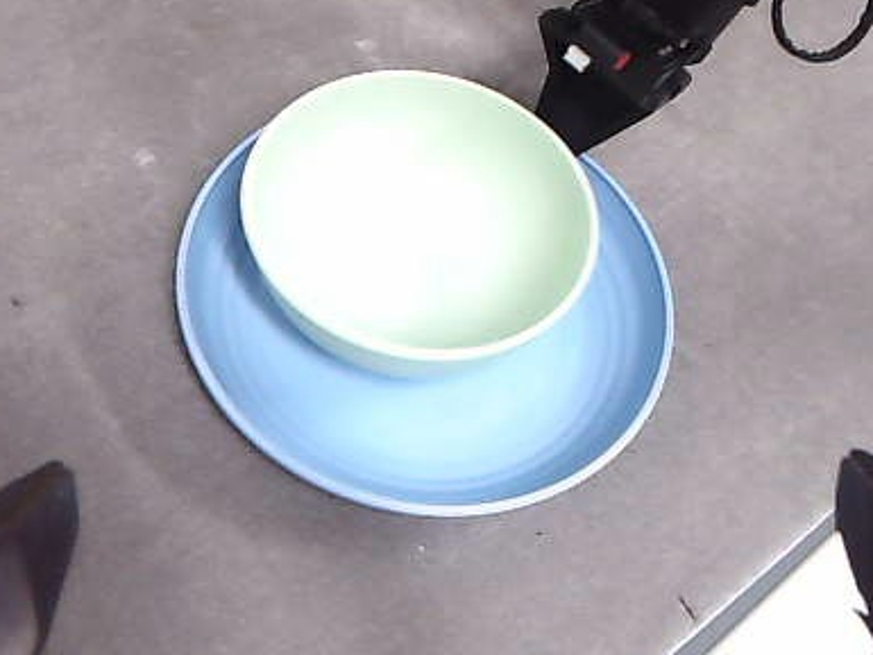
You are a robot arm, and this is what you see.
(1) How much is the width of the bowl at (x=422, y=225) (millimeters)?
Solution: I'd estimate 134 millimeters.
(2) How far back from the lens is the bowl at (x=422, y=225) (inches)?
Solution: 17.2 inches, roughly.
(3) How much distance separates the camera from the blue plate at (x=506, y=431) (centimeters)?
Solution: Roughly 39.8 centimeters from the viewpoint.
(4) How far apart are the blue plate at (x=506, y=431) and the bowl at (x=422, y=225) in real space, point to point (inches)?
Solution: About 3.7 inches.
